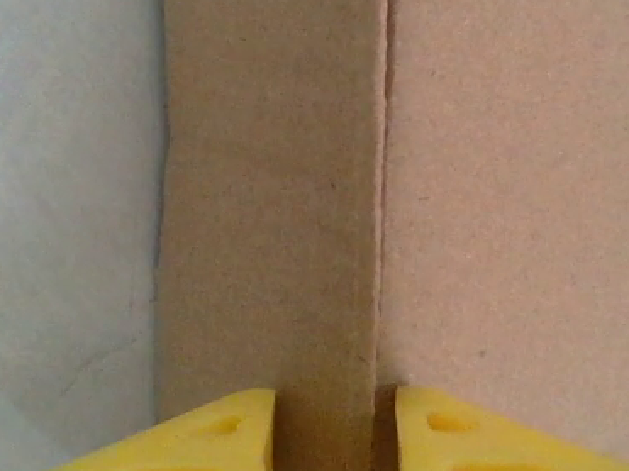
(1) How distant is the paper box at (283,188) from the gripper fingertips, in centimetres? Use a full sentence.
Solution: Measured at the fingertips, my distance to the paper box at (283,188) is 3.4 cm.
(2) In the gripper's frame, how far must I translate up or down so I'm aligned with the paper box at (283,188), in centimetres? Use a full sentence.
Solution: In the tool frame, the vertical correction needed to align with the paper box at (283,188) is 3.3 cm up.
